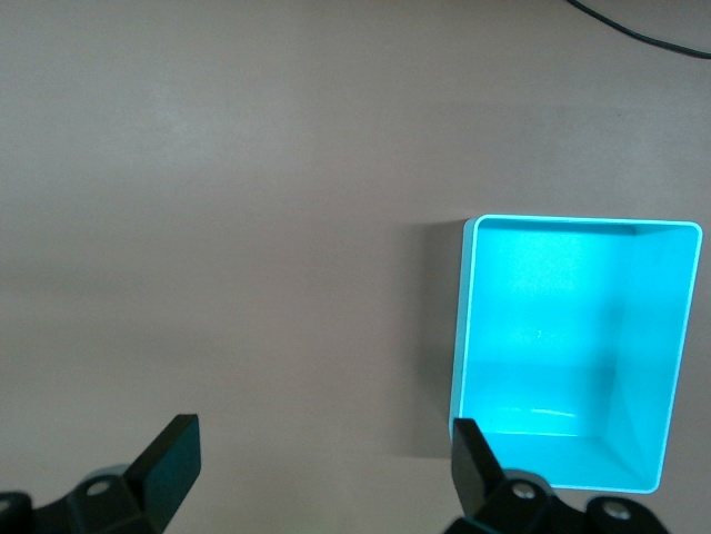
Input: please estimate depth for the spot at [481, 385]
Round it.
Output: 0.58 meters
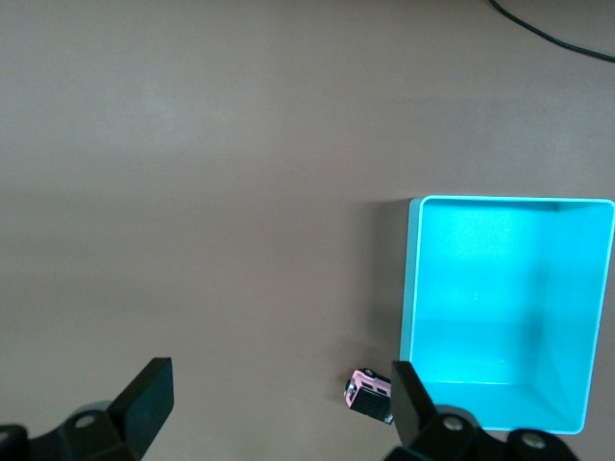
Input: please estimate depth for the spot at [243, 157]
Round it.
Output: 0.55 meters
